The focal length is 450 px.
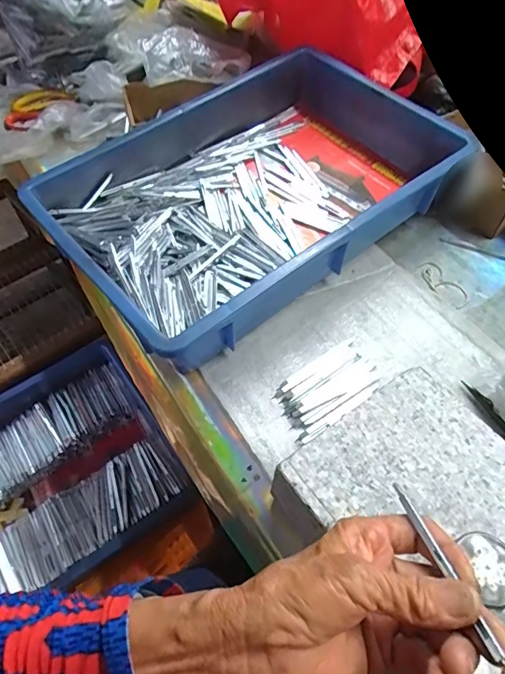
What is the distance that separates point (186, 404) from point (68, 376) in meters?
0.329

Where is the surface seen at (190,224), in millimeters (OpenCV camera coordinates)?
(-72, -131, 525)

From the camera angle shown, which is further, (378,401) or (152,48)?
(152,48)

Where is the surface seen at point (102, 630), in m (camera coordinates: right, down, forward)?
(-0.073, 0.143, 0.220)

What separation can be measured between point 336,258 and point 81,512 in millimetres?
447

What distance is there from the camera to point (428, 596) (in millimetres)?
199

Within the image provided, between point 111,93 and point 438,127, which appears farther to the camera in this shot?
point 111,93

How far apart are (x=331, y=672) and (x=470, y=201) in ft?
1.636

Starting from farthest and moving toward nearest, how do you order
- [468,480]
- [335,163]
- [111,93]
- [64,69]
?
1. [64,69]
2. [111,93]
3. [335,163]
4. [468,480]

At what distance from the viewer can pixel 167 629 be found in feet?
0.706

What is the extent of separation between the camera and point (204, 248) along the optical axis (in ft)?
1.600

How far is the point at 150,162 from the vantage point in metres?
0.562

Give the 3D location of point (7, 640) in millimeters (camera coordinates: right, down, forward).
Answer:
(-123, 153, 227)

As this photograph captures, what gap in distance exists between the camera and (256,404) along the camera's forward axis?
0.417 metres

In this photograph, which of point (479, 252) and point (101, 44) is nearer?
point (479, 252)

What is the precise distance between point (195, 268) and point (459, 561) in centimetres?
35.8

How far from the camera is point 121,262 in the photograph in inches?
18.40

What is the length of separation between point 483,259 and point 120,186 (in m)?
0.445

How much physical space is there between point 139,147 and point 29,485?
486mm

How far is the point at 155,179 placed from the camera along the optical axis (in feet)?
1.851

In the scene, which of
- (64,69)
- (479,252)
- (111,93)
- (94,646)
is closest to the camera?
(94,646)

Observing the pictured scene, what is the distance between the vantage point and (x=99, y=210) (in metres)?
0.522

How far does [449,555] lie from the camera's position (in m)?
0.221
